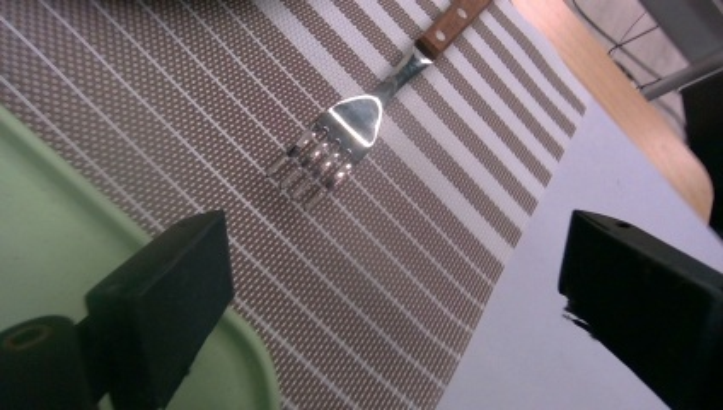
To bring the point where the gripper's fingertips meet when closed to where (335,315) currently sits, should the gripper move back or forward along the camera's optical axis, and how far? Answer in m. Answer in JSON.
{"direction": "forward", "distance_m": 0.020}

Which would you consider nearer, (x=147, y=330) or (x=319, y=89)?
(x=147, y=330)

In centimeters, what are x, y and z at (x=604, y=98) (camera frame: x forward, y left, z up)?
(25.5, -16.9, 7.4)

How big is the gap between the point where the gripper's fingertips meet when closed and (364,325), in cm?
4.5

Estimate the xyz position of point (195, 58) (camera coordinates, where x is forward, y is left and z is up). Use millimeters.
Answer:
(134, 60, 53)

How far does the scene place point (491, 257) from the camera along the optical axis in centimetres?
16.9

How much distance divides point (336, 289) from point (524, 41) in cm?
19.0

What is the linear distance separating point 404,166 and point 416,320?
64 mm

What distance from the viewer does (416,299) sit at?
0.147 m

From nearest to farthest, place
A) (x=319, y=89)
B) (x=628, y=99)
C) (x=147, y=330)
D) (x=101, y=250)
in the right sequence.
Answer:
(x=147, y=330)
(x=101, y=250)
(x=319, y=89)
(x=628, y=99)

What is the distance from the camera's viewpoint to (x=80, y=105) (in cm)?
11.5

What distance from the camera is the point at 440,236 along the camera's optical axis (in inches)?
6.30

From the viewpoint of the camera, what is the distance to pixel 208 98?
0.435 ft

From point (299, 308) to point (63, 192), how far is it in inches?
3.05

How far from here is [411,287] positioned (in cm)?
14.8

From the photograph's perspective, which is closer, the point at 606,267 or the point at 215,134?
the point at 606,267

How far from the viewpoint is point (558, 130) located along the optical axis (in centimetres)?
21.4

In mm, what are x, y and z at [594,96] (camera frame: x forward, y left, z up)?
(248, -157, 73)

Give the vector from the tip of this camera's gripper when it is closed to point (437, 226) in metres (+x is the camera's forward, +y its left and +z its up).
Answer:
(0.048, -0.024, -0.003)

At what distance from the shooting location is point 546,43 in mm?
232

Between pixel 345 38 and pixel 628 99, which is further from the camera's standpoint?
pixel 628 99

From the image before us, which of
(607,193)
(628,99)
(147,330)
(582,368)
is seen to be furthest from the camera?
(628,99)

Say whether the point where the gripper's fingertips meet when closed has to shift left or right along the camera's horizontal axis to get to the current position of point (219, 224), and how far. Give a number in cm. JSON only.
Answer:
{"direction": "left", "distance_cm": 4.2}

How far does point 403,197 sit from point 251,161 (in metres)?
0.063

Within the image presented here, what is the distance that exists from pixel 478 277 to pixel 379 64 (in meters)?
0.106

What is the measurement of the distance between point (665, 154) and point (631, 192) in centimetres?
8.1

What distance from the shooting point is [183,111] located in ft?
0.418
